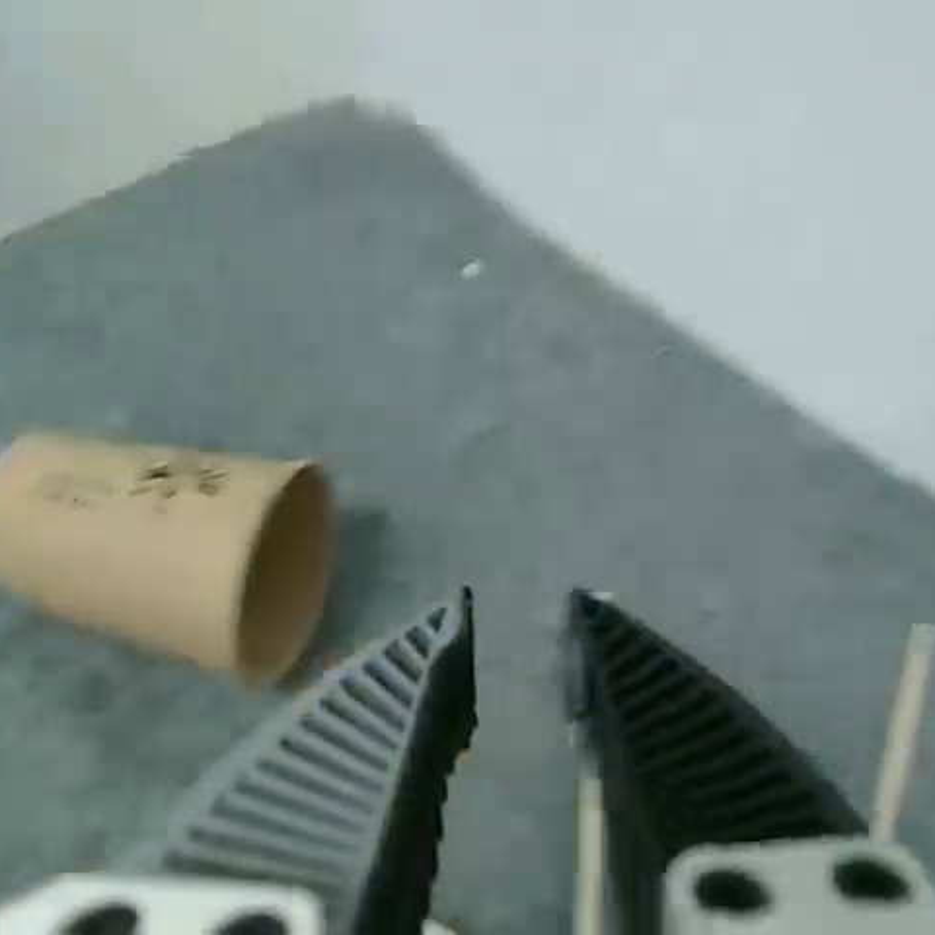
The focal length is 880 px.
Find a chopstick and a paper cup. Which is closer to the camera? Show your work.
Chopstick: pixel (902, 711), depth ~ 35.4 cm
Paper cup: pixel (147, 548), depth ~ 27.0 cm
Comparison: 27.0 < 35.4
Answer: paper cup
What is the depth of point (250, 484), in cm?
28.2
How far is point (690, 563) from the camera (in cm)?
36.6
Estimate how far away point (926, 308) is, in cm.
36.6
